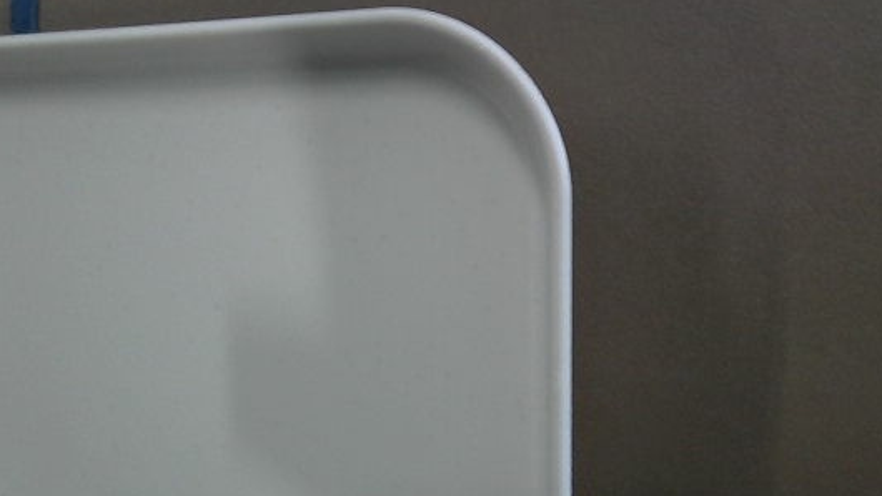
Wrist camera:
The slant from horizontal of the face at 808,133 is 0 degrees.
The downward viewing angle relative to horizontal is 69 degrees.
